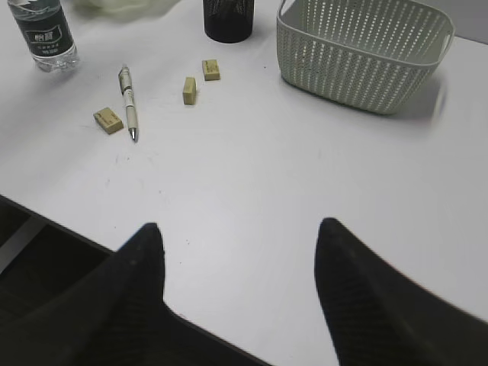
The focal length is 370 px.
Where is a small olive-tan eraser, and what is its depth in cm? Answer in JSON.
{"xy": [191, 83], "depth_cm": 48.5}
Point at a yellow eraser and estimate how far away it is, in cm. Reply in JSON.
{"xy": [105, 117], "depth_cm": 45.5}
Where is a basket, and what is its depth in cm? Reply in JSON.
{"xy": [360, 53], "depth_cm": 42.3}
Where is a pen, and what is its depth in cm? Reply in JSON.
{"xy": [124, 75], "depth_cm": 51.2}
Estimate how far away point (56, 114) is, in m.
0.470
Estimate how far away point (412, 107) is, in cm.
50.1
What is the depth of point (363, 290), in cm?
8.3
